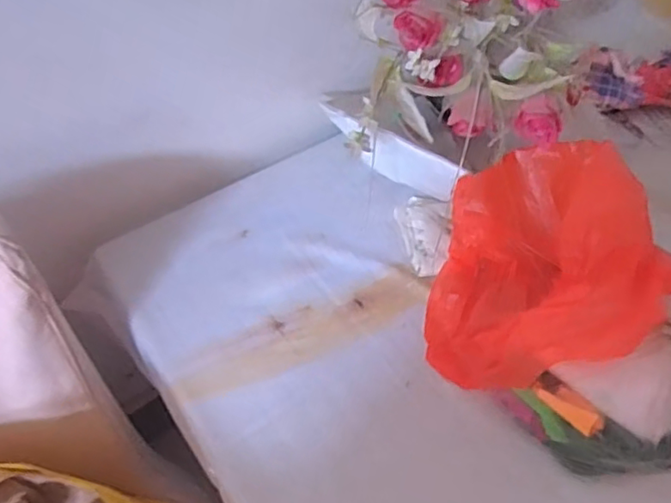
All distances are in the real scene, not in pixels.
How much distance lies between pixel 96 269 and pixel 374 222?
349 millimetres

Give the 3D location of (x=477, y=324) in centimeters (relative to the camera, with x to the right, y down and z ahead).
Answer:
(16.3, 8.4, 66.9)

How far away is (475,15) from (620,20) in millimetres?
558

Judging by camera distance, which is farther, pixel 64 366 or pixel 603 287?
pixel 64 366

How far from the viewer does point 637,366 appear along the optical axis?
551 millimetres

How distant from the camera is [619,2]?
1.026 metres

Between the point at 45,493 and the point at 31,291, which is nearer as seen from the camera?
the point at 31,291

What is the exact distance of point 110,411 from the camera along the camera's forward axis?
2.318 feet

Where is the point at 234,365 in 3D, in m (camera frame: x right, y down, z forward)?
(-0.109, 0.124, 0.648)

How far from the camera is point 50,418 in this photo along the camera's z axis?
650 mm

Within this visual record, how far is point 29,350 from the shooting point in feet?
1.922

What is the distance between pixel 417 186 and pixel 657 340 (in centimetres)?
34.2

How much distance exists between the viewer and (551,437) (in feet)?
1.939

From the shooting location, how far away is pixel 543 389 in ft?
1.943

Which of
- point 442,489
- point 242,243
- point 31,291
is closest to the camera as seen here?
point 31,291

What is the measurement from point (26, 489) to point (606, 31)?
1.082 m

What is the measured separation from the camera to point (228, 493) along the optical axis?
0.590 meters

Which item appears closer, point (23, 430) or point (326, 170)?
point (23, 430)

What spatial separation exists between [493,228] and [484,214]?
0.75 inches

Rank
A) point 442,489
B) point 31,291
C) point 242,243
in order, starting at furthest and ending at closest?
point 242,243 → point 442,489 → point 31,291

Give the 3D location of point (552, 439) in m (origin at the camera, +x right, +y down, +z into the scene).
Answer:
(0.221, 0.192, 0.591)

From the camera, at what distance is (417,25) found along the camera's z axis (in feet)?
1.960

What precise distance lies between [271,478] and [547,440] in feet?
0.931
